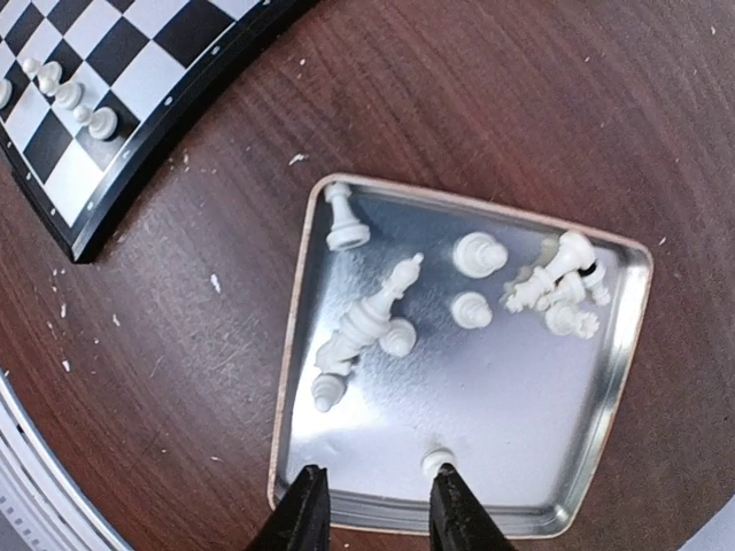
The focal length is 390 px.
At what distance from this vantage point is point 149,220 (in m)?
0.170

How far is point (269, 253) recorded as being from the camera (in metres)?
0.171

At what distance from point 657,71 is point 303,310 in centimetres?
24.0

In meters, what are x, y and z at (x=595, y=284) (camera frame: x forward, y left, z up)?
(0.159, -0.102, -0.005)

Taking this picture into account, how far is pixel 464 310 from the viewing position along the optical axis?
166 mm

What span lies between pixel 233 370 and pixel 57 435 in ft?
0.485

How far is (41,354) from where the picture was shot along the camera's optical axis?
6.85 inches

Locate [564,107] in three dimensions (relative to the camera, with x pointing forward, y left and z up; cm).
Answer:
(16.7, -9.6, 8.3)

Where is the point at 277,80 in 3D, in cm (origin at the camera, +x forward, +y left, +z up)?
(16.5, 4.5, 9.1)

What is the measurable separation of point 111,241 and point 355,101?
0.141m

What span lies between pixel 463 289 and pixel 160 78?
0.568 ft

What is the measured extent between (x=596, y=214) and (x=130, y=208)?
0.234 metres

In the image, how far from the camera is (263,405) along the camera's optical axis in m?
0.177

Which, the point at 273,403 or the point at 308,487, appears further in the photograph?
the point at 273,403

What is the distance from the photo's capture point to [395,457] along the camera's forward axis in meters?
0.178

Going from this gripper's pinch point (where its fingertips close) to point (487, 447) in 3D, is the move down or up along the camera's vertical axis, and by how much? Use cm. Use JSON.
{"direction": "down", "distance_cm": 3.4}

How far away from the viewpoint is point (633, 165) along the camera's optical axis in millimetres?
170

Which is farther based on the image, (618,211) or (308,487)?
(618,211)

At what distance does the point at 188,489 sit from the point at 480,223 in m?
0.211

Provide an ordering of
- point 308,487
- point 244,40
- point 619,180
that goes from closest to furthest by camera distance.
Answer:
1. point 308,487
2. point 244,40
3. point 619,180

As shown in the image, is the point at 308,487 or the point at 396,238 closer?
the point at 308,487

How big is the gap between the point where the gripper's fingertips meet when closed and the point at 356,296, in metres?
0.091

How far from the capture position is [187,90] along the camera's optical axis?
0.150 metres

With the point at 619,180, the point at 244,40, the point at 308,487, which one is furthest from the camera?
the point at 619,180

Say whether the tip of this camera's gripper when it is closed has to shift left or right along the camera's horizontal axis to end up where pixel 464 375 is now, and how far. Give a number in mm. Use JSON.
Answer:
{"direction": "right", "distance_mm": 41}

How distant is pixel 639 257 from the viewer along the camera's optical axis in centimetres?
16.3

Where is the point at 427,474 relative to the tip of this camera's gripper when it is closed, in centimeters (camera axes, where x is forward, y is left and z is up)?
(8.5, -2.6, -4.7)
